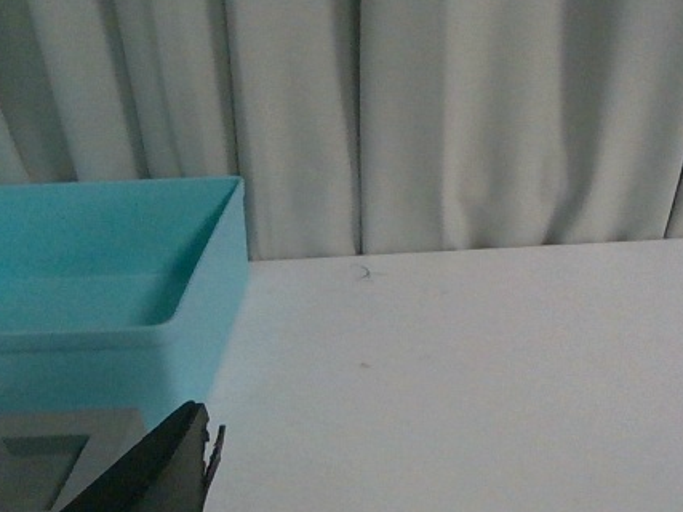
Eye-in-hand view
Estimate depth: the surface at <360, 400>. (Unit: millimetres)
477 millimetres
Depth ordering question: the surface at <250, 420> in front of the surface at <123, 207> relative to the camera?
yes
Roughly how far is the surface at <123, 207> from the surface at <381, 108> in the actual scene? (Unit: millimetres)
258 millimetres
